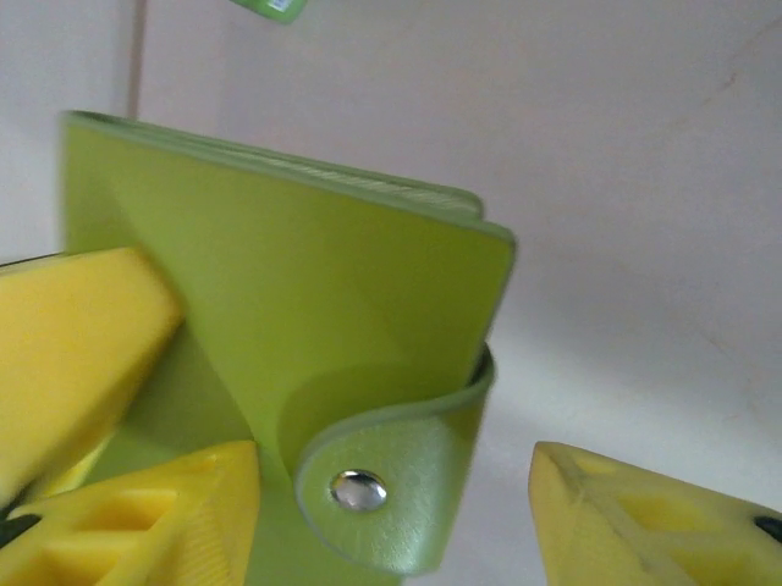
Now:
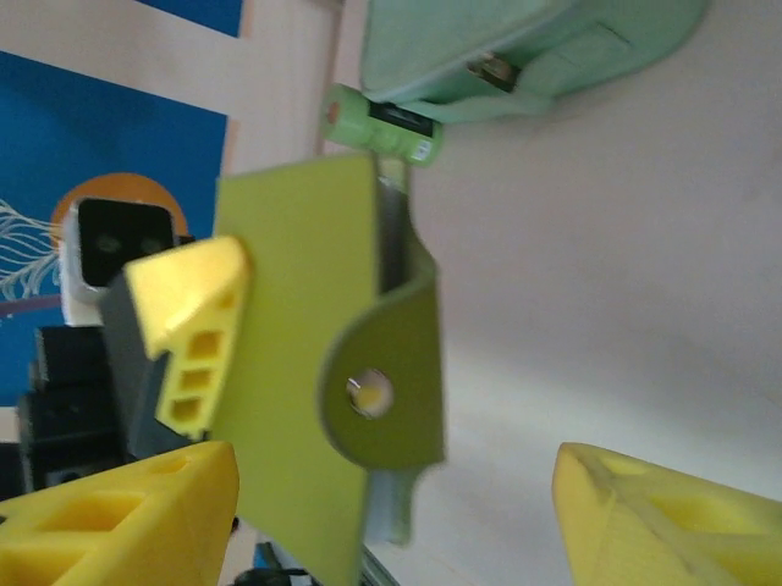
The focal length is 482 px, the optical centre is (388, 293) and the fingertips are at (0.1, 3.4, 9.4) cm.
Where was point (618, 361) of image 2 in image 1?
[539, 296]
